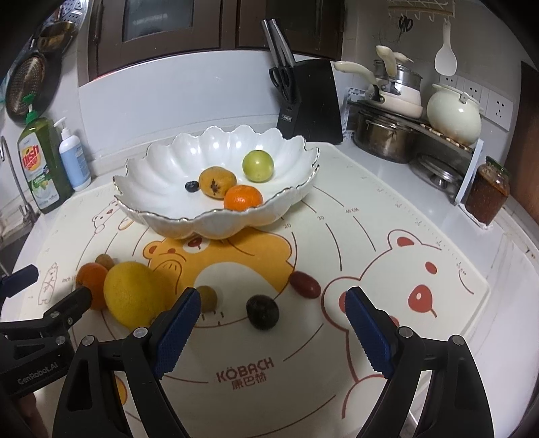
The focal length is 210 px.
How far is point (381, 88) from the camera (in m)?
0.382
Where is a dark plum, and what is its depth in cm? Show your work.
Pixel: (262, 310)
Edges: (246, 312), (279, 312)
Size in pixels = 279 − 246 = 33 px
Physical size ≈ 2.6 cm
Depth = focal length × physical size ÷ size in pixels = 210 × 2.6 ÷ 33 = 16.5 cm
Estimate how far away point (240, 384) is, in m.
0.123
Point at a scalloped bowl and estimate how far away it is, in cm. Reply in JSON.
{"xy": [161, 188], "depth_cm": 29.4}
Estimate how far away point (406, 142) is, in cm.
42.8
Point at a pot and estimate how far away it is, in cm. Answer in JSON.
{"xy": [384, 138], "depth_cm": 44.2}
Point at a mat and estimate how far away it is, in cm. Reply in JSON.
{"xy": [337, 370], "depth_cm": 13.1}
